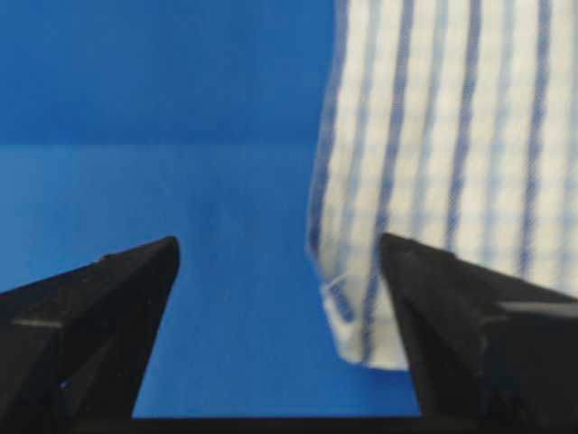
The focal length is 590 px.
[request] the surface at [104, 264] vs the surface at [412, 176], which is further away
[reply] surface at [412, 176]
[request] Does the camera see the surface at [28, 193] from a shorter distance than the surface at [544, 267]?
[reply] Nope
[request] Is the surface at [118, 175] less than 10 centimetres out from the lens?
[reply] Nope
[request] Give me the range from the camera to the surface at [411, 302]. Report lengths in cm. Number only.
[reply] 13.0
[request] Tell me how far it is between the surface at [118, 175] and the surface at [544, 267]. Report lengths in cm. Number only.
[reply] 16.8
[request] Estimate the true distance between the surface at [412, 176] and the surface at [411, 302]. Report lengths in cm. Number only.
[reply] 10.2
